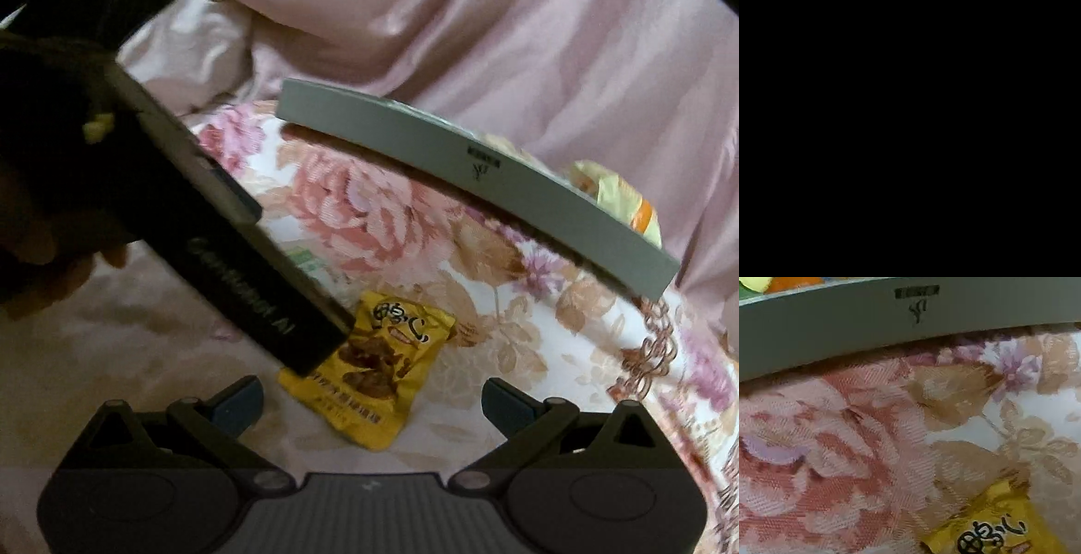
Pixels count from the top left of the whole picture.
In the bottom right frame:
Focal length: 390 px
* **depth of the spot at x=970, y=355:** 0.224 metres
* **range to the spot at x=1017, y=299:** 0.213 metres
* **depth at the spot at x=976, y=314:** 0.205 metres
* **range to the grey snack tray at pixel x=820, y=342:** 0.171 metres
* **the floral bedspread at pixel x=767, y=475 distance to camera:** 0.183 metres
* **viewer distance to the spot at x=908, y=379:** 0.208 metres
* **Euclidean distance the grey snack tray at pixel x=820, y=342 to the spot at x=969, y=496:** 0.109 metres
